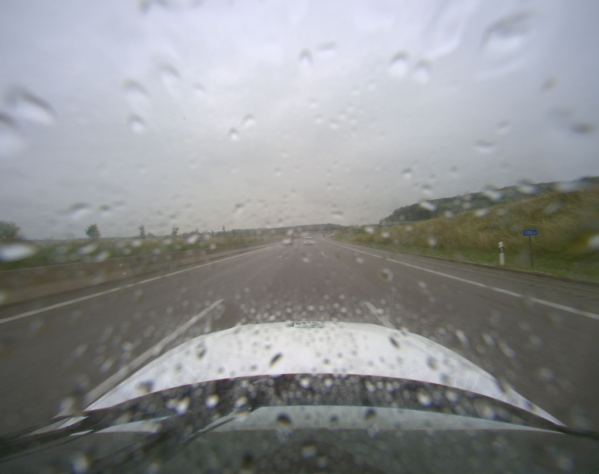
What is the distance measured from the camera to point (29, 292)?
587cm

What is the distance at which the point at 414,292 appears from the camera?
5.97m

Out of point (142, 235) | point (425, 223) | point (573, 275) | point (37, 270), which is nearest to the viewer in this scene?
point (37, 270)

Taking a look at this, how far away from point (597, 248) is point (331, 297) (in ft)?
39.6

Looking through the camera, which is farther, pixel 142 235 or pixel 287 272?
pixel 142 235

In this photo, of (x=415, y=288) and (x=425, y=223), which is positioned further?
(x=425, y=223)

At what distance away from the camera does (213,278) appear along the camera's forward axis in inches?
339

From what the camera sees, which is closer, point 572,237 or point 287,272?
point 287,272

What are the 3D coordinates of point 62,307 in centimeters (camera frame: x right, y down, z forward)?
(-530, 156, 521)

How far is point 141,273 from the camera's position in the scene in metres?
9.52

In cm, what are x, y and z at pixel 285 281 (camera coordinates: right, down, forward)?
(-46, 150, 772)

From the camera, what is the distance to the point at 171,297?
19.4 feet

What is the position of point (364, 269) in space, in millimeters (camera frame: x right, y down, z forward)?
(2876, 1400, 9967)

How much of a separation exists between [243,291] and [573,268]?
11639 mm

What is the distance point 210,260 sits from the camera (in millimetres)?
15445

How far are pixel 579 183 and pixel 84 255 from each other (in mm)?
25424

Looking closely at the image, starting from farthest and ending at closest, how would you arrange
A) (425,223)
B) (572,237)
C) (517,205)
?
(425,223) > (517,205) > (572,237)

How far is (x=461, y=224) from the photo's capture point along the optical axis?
2060cm

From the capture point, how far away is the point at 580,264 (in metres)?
9.16

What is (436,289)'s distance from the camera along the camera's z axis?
633cm

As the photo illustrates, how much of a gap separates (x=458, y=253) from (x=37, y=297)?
21.4 metres

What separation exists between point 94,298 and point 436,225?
2824cm

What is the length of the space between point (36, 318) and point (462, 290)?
9.72 metres
